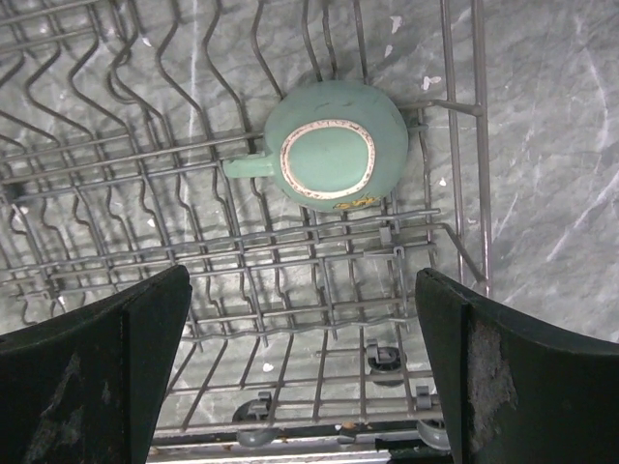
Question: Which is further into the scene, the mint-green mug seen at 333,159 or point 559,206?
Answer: point 559,206

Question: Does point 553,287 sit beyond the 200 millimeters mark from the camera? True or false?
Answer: true

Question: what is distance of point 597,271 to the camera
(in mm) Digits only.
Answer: 276

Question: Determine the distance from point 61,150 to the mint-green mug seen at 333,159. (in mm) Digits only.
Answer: 224

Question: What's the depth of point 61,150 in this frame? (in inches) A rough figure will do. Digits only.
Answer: 11

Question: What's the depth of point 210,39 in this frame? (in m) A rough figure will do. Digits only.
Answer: 0.25

